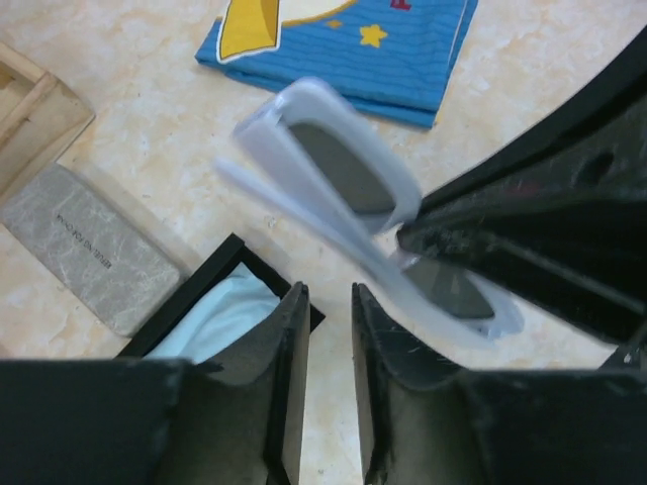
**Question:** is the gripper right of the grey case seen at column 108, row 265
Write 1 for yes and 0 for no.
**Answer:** 1

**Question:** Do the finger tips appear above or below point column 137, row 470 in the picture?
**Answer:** Above.

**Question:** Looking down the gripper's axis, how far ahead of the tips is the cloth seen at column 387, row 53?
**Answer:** 29.6 cm.

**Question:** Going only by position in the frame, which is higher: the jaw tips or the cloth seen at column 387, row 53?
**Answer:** The cloth seen at column 387, row 53.

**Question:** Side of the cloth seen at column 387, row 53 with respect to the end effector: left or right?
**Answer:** Right.

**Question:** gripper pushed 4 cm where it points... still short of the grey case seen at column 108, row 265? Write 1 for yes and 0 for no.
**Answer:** 1

